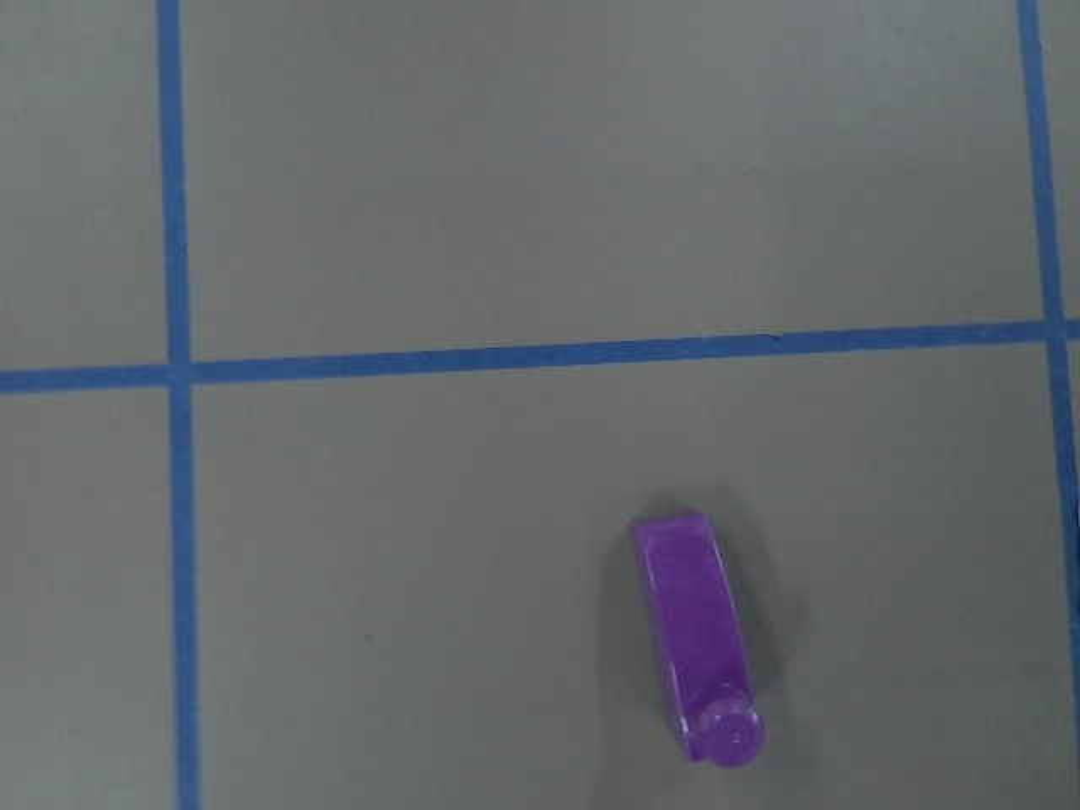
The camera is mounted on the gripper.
* **the purple block - width:** 35 mm.
* **the purple block size along longest axis:** 100 mm.
